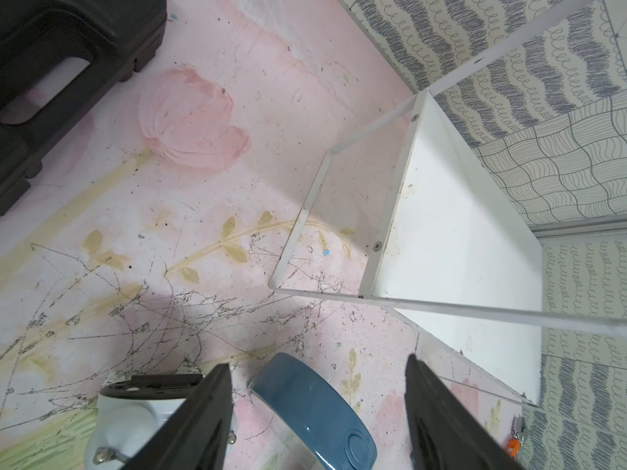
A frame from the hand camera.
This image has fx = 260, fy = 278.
the point at (398, 203) depth from viewpoint ... 202 mm
dist the point at (131, 330) to the point at (398, 203) ... 248 mm
the point at (222, 440) distance to camera ... 88 mm
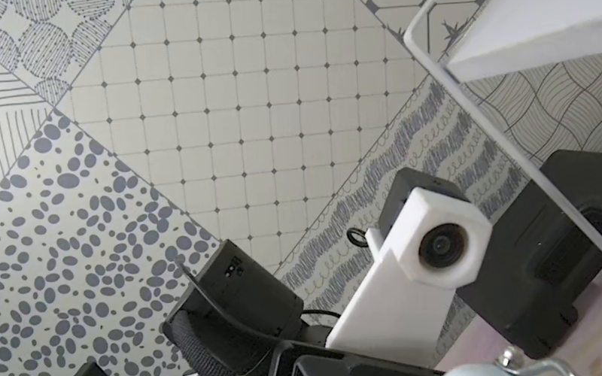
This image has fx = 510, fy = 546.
the point at (539, 303) depth from viewpoint ... 507 mm
dist the point at (539, 303) to the point at (335, 89) ... 365 mm
the point at (156, 102) distance to camera ... 680 mm
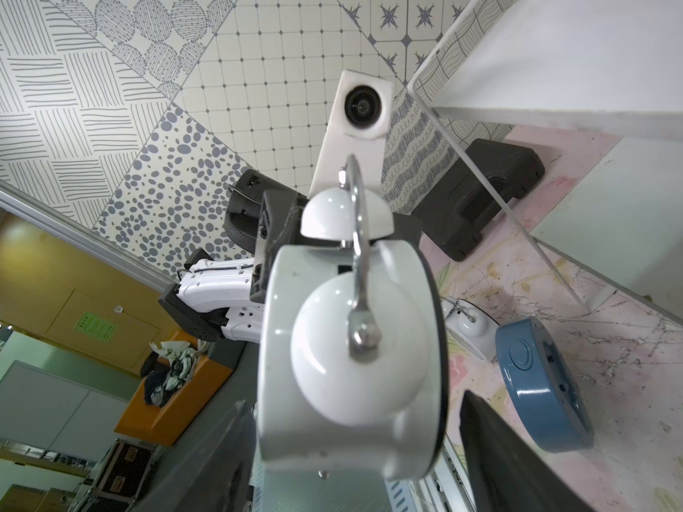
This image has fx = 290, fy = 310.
the point at (124, 213) depth from viewpoint ... 638 mm
dist the point at (124, 213) to the point at (636, 339) ... 880 mm
the point at (563, 54) distance to camera ... 129 mm
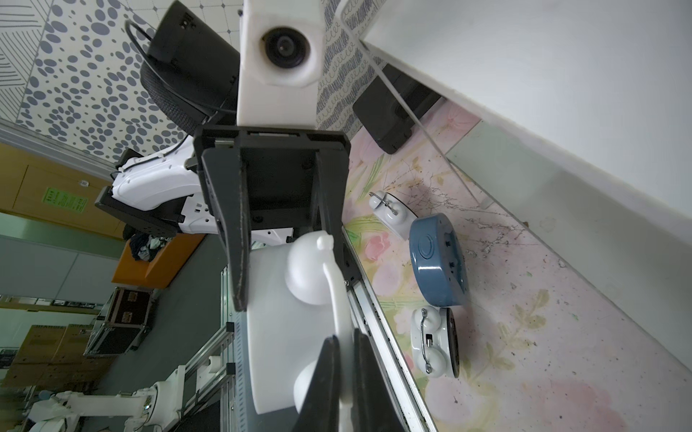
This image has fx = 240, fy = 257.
the point at (389, 148) depth from viewpoint ... 557 mm
dist the point at (511, 86) to the point at (478, 403) ... 387 mm
the point at (492, 153) distance to camera ... 258 mm
